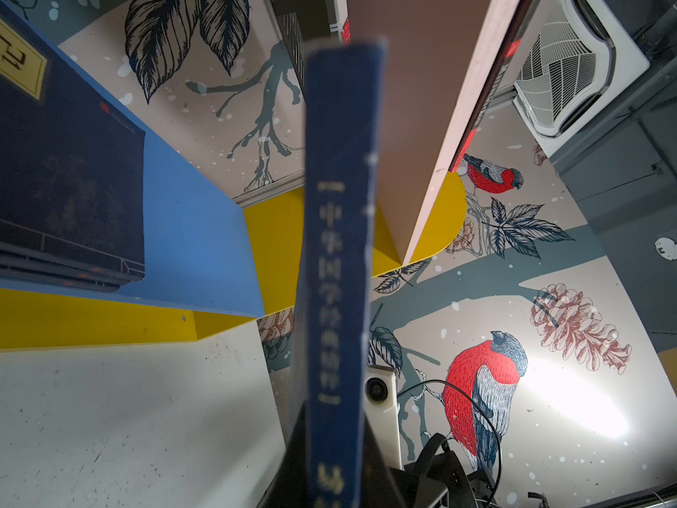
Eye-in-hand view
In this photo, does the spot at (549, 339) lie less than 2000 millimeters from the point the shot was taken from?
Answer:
Yes.
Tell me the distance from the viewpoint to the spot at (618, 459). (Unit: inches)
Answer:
27.7 inches.
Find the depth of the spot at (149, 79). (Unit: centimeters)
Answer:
49.2 centimeters.
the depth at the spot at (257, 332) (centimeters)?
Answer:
79.6 centimeters.
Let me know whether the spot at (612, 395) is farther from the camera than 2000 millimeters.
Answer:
No.
